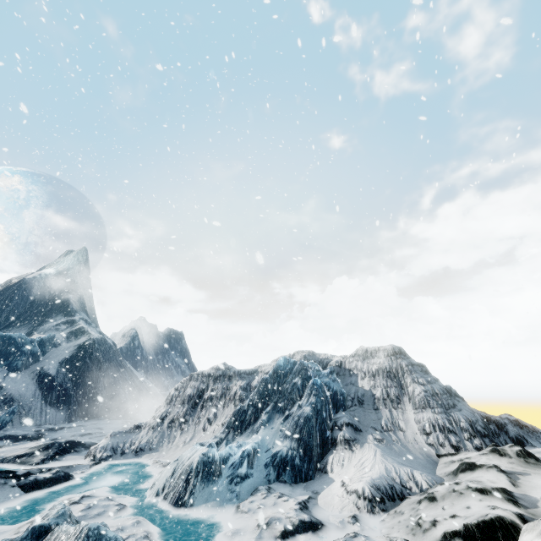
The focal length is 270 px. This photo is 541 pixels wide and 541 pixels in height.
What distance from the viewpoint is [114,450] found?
1548 centimetres

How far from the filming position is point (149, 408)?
122 ft

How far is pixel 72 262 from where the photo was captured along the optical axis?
59.9 meters

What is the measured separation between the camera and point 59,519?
598cm

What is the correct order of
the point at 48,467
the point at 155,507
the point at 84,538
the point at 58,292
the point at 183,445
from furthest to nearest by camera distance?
the point at 58,292, the point at 183,445, the point at 48,467, the point at 155,507, the point at 84,538

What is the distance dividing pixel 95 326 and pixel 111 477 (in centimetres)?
3982

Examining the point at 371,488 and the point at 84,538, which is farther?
the point at 371,488

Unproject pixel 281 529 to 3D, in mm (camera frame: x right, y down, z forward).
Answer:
(274, 6712, 7008)

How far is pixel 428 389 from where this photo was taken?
1362 cm

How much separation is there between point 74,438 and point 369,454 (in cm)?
2222

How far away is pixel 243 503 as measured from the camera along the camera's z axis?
873 cm

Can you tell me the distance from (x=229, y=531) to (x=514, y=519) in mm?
6726

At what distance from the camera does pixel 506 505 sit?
634 centimetres

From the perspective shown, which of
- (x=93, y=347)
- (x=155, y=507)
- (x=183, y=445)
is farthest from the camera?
(x=93, y=347)

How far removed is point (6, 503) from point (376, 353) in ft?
58.3

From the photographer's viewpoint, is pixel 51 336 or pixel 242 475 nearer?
pixel 242 475

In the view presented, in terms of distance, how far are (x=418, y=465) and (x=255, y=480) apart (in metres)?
6.21

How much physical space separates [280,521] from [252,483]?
9.46 ft

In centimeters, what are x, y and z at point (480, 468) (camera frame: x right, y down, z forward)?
(656, 619, 845)

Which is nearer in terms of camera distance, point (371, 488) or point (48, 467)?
point (371, 488)

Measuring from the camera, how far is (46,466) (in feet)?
46.9

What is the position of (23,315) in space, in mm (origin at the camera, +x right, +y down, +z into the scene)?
(-41647, 7617, 45562)

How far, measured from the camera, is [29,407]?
2748cm
